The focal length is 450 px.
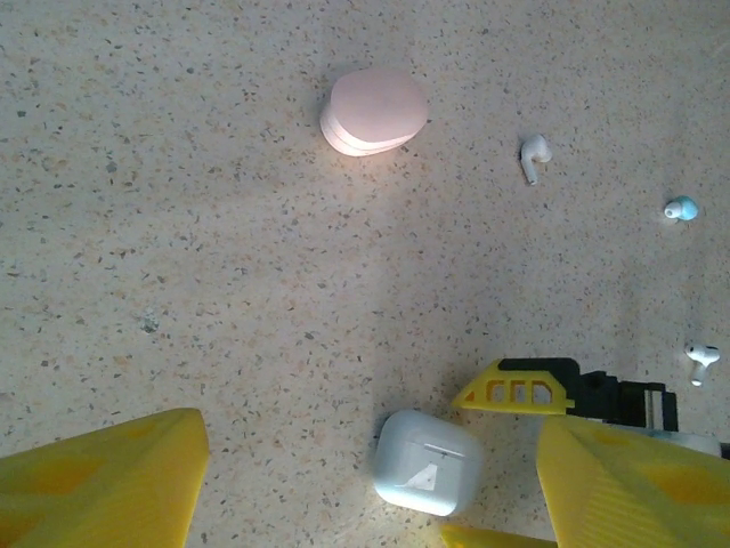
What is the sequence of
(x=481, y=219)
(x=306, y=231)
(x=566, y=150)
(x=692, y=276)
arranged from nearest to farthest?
(x=306, y=231) < (x=481, y=219) < (x=566, y=150) < (x=692, y=276)

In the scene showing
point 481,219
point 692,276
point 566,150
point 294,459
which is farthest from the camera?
point 692,276

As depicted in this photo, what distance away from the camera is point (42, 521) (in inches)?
2.17

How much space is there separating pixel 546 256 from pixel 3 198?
0.294m

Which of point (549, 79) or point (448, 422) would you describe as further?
point (549, 79)

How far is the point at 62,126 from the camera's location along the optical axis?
7.49 inches

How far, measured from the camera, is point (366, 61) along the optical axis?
262 mm

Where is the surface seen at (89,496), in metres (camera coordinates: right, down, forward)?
(-0.038, 0.030, 0.060)

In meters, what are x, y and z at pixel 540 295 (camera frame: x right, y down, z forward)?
(0.114, 0.014, 0.288)

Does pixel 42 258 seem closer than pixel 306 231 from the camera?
Yes

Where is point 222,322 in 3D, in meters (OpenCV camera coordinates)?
(-0.066, 0.023, 0.205)

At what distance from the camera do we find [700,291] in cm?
36.2

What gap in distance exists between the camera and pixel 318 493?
21.0 cm

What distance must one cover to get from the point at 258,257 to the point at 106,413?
3.63 inches

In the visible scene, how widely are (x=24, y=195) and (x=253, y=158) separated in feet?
0.321

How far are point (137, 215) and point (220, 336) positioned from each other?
0.066 meters

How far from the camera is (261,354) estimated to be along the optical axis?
21.0 cm

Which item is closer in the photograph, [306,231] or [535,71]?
[306,231]

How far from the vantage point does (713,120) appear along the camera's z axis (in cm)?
41.4

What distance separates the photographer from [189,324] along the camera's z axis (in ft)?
0.653

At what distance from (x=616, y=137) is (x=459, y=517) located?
11.91 inches

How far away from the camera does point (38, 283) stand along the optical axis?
17.8cm

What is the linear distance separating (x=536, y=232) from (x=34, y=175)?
0.277 meters
